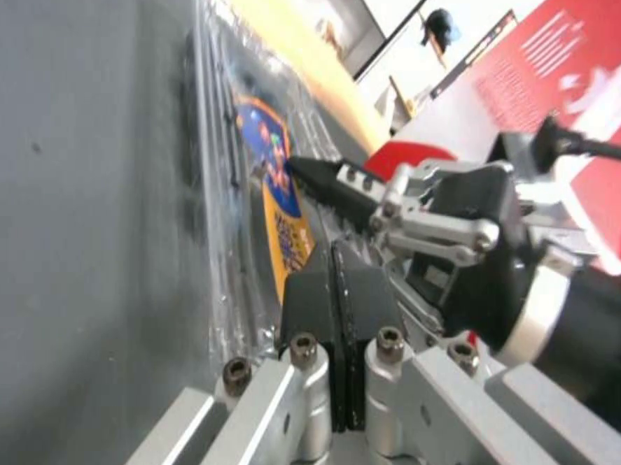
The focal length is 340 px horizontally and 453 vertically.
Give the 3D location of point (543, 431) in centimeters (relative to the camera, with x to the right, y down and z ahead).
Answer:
(4.8, 3.1, 7.0)

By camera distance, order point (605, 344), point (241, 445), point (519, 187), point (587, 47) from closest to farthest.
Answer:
point (241, 445) → point (605, 344) → point (519, 187) → point (587, 47)

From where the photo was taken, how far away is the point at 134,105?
0.531 ft

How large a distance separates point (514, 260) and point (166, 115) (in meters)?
0.178

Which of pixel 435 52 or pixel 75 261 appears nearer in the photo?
pixel 75 261

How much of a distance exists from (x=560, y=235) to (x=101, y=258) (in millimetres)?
194

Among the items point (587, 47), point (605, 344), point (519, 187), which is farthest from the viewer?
point (587, 47)

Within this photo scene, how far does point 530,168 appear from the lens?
18.8cm

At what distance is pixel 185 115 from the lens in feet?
0.633

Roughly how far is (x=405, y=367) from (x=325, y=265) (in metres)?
0.056

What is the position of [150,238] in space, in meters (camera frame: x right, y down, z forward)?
(-0.066, 0.002, 0.136)

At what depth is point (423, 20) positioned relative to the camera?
2.889 m

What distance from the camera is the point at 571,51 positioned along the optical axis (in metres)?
0.300

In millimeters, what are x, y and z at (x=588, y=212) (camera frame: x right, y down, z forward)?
(217, -12, 270)

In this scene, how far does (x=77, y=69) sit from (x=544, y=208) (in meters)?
0.225

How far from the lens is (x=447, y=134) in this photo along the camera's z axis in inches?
13.88

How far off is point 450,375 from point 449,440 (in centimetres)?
1.1

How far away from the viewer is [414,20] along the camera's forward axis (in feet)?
9.725

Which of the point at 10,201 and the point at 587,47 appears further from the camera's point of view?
the point at 587,47

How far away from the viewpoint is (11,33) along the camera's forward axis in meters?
0.125

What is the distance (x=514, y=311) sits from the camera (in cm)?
15.3

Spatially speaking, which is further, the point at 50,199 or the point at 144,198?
the point at 144,198
